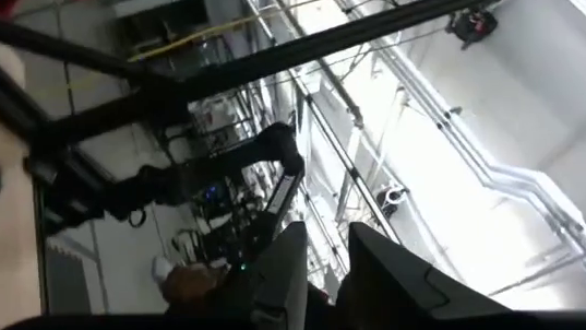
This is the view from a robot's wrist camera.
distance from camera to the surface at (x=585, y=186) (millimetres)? Approximately 1996 mm.
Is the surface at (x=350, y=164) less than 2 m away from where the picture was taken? No.
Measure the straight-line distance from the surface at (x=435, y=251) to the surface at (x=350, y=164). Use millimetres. Approximately 1260 mm.
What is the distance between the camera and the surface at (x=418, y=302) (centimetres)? Approximately 6.0 cm.
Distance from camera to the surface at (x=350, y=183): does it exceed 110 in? Yes.
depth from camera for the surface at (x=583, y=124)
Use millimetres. Approximately 1946 mm.
